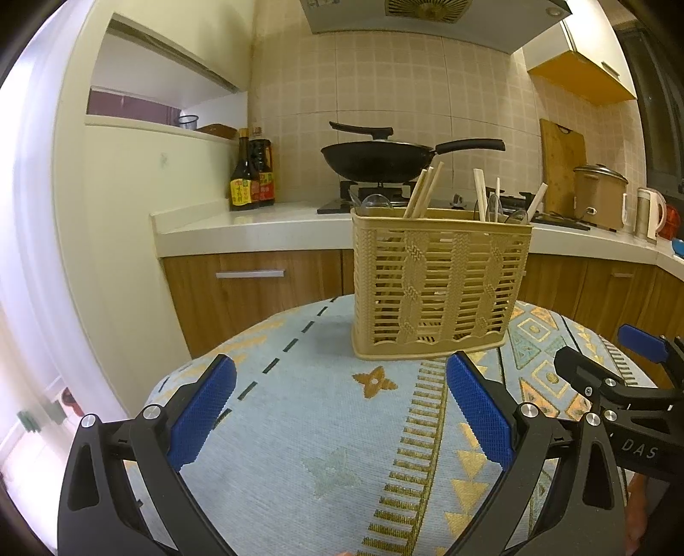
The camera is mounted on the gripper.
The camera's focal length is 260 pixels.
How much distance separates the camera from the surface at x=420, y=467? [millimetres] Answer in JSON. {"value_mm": 147}
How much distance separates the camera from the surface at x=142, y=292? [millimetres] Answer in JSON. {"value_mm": 421}
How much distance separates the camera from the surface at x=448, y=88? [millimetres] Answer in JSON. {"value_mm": 779}
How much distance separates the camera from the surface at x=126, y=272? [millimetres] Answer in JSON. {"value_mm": 375}
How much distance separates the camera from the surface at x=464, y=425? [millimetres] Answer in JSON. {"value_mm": 176}
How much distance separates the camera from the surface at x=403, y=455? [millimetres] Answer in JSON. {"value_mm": 158}
